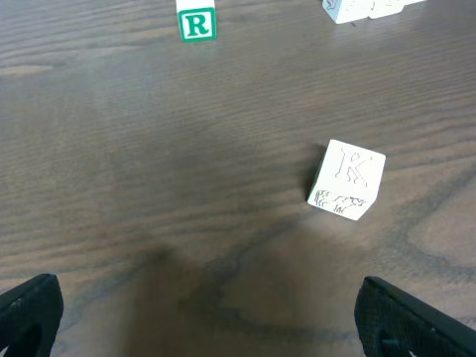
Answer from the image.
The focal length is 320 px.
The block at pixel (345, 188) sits 4.2 inches from the gripper's fingertips.
